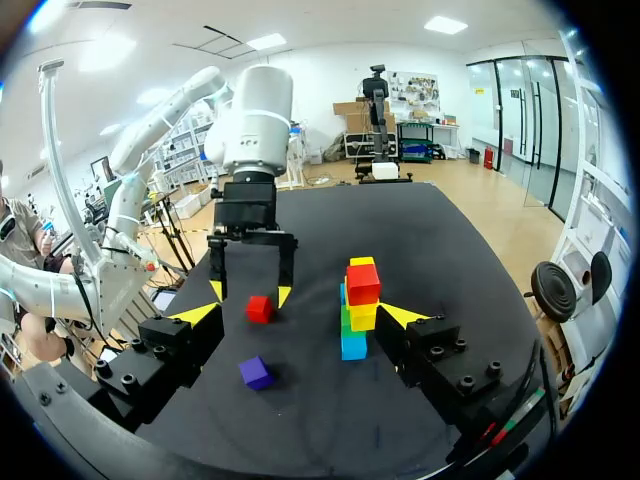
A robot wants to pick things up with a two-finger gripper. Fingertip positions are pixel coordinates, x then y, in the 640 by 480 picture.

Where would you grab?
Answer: [[256, 294], [268, 333]]

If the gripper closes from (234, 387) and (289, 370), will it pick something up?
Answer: Yes

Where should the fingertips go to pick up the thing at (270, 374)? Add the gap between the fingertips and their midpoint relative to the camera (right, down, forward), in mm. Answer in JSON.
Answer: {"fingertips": [[241, 382], [278, 367]], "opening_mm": 53, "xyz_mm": [-59, 181, 217]}

